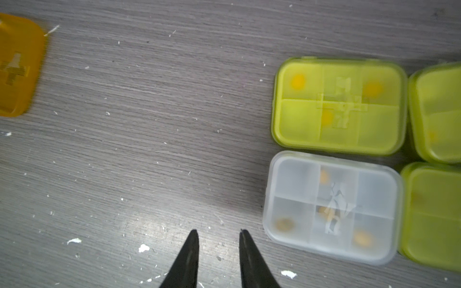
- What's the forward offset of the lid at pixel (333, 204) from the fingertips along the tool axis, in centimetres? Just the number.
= 2.7
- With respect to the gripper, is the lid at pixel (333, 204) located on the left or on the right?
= right
